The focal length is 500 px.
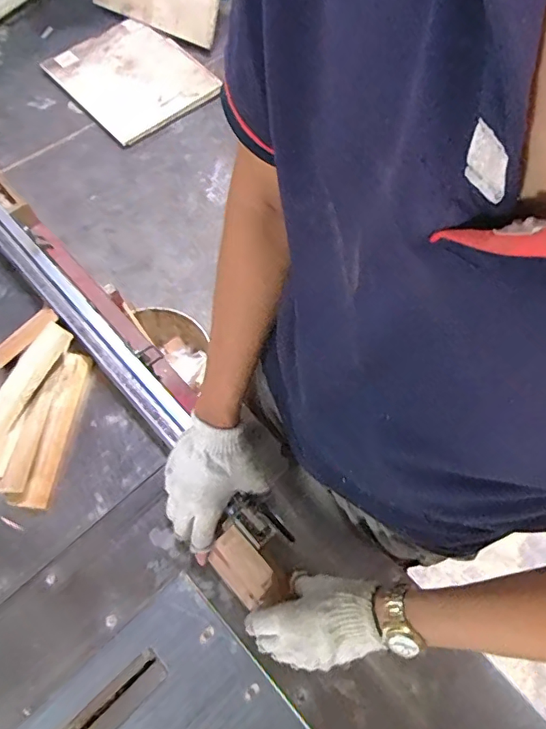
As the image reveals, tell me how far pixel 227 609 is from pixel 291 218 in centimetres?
44.5

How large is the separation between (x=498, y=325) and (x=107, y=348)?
54.0 cm

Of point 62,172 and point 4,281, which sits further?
point 62,172

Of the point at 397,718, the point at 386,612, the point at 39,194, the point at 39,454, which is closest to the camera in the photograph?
the point at 386,612

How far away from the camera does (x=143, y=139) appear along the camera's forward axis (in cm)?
167.2

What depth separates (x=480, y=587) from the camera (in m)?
0.409

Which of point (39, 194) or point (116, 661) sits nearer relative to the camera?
point (116, 661)

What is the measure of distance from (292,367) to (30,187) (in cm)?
158.4

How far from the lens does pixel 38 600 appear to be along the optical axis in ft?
1.868

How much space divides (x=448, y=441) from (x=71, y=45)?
2.039 metres

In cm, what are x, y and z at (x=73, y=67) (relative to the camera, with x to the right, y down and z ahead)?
(-70.1, -104.1, 173.7)

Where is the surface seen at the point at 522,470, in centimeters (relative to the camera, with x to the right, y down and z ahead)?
(14.9, 6.3, 29.5)

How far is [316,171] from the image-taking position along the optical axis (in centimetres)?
27.3

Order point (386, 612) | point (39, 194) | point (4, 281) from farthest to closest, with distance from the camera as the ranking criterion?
point (39, 194) > point (4, 281) > point (386, 612)

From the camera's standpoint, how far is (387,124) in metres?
0.208

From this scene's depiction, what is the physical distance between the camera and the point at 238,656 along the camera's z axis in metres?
0.541

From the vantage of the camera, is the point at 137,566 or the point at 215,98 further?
the point at 215,98

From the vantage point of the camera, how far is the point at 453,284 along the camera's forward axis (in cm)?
23.1

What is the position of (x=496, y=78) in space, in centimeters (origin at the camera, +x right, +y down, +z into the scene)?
(6.8, -8.7, 15.0)

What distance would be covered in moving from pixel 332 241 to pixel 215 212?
1.344 meters

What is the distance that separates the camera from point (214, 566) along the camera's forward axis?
1.892 ft

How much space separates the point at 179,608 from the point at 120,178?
146.1 cm

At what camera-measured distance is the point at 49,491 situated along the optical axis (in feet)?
1.981
